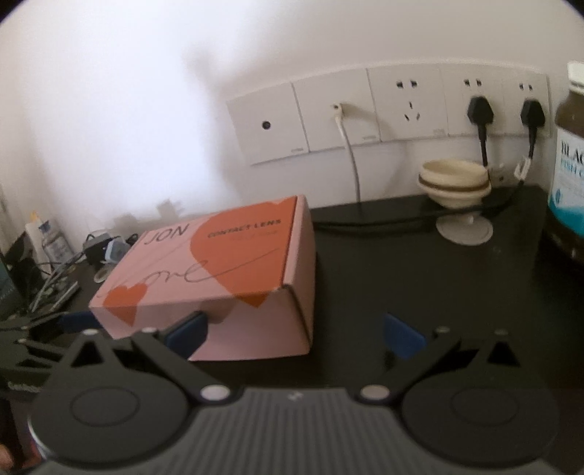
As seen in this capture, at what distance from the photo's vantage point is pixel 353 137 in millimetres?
289

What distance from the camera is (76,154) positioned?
0.373 metres

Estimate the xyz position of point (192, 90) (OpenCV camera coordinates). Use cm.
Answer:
(-13.1, -20.6, 29.2)

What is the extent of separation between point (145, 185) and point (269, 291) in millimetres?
369

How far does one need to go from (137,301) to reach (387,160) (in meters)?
0.292

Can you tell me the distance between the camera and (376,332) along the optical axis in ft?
0.537

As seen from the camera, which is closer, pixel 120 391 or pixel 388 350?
pixel 120 391

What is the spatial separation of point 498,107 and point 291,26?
0.861 feet

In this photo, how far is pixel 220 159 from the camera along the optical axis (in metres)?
0.340

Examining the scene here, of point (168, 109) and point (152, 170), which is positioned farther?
point (152, 170)

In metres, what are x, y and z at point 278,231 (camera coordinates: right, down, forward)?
(-0.009, -0.010, 0.167)

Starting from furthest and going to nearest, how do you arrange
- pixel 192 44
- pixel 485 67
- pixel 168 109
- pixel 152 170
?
pixel 152 170 > pixel 168 109 > pixel 192 44 > pixel 485 67

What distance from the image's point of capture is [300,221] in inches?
6.72

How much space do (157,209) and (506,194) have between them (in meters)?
0.504

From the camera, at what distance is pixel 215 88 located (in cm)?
28.7

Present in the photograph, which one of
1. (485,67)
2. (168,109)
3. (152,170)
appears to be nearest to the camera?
(485,67)

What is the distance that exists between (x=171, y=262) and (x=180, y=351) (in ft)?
0.294

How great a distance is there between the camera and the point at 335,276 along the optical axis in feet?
0.724

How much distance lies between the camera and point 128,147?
353 millimetres

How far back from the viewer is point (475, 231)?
0.211 meters

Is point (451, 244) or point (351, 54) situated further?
point (351, 54)

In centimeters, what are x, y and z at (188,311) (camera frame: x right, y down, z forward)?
(-5.7, 3.4, 13.6)
